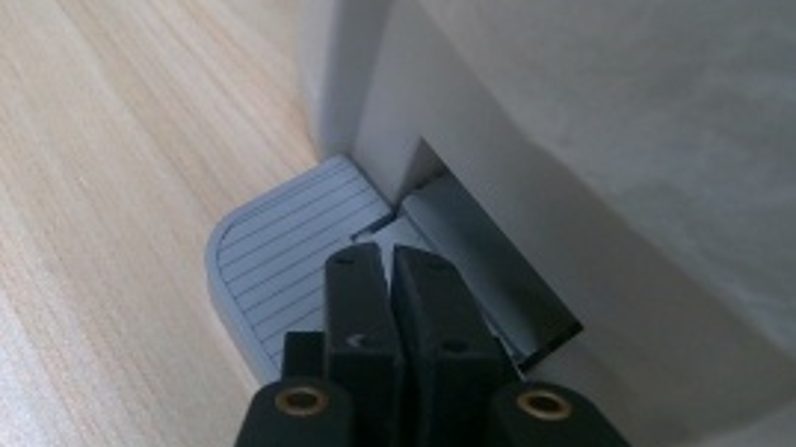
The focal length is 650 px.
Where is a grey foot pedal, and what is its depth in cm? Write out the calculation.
Location: (273, 241)
Edges: (226, 325), (359, 174)
Apparent size = √((359 − 226)² + (325 − 174)²) = 201 px
Real size ≈ 3.9 cm
Distance from the camera = focal length × real size / apparent size = 650 × 3.9 / 201 = 12.6 cm
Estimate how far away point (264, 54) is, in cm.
15.5
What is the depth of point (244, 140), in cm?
14.2
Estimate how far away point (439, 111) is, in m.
0.096
